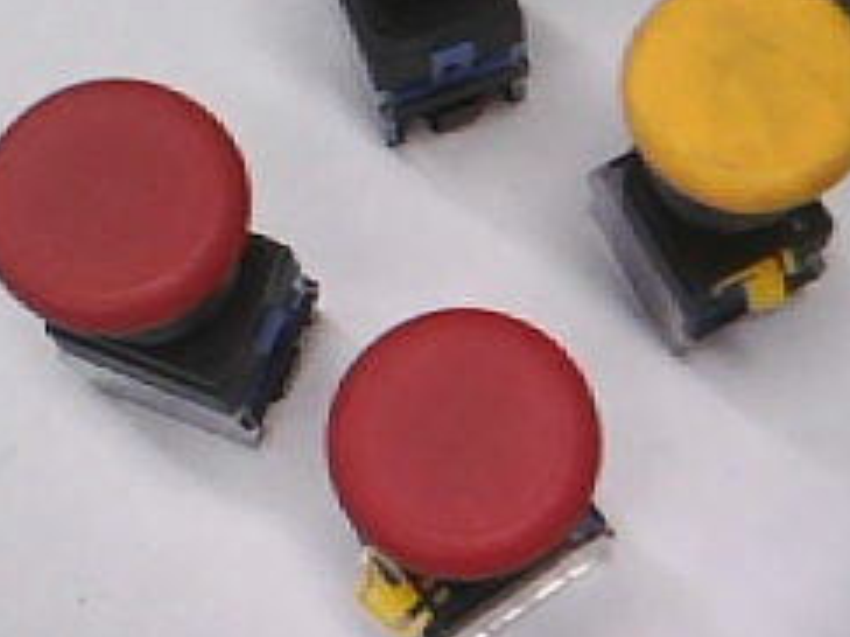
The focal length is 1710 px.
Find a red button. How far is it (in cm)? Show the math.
Pixel: (463, 425)
Edges: (465, 309), (465, 579)
Size in pixels = 579 - 309 = 270 px
Real size: about 3.8 cm
Depth = focal length * real size / size in pixels = 1710 * 3.8 / 270 = 24.1 cm
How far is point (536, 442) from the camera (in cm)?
23.7
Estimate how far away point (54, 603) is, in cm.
30.2
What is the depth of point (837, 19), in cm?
25.5
